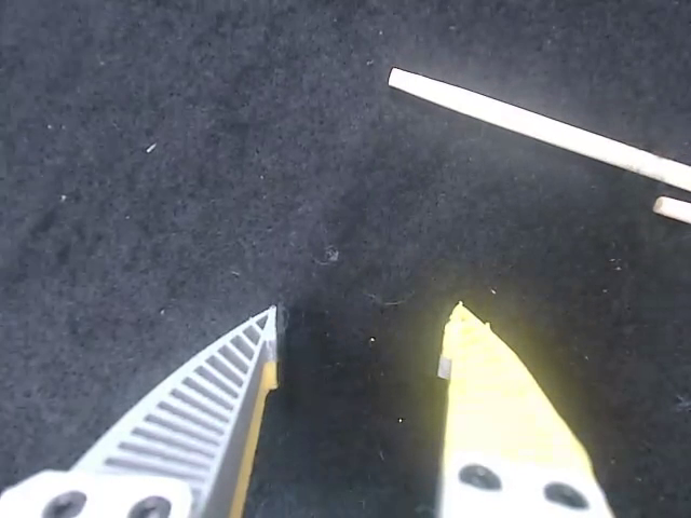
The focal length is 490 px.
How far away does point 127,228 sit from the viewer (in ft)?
0.359

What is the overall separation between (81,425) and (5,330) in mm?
27

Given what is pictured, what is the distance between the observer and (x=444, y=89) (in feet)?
0.365

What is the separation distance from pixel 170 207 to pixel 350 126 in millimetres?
44

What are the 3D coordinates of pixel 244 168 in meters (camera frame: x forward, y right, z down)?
(0.110, -0.023, -0.020)

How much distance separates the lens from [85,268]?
10.9 centimetres

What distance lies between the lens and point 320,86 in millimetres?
110

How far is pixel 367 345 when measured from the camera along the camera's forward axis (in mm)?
111

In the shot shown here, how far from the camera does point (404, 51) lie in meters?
0.111

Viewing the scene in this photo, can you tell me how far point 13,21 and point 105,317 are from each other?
70 millimetres

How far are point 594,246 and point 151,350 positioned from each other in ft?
0.338

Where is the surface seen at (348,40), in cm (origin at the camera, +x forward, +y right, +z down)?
(11.0, 0.1, -4.9)

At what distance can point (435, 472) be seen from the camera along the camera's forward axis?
0.366ft

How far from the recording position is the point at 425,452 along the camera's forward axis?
4.40 inches

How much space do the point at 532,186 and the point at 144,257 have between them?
3.52 inches

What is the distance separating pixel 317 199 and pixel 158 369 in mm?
52

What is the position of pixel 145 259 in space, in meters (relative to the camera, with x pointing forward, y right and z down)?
(0.109, -0.045, 0.000)

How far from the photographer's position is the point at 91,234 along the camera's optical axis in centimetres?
10.9
